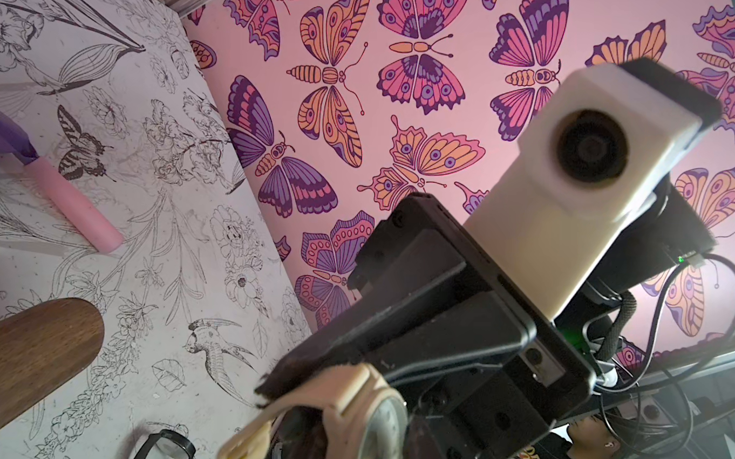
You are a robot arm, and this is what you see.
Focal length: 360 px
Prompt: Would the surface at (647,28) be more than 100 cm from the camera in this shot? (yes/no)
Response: no

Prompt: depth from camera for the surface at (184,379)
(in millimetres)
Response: around 428 mm

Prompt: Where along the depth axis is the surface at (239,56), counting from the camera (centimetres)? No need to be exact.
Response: around 77 cm

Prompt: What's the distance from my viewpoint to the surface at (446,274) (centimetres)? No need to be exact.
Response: around 14 cm

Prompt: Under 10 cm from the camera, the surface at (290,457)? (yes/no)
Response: yes

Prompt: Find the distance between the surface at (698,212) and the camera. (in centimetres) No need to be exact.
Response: around 68 cm

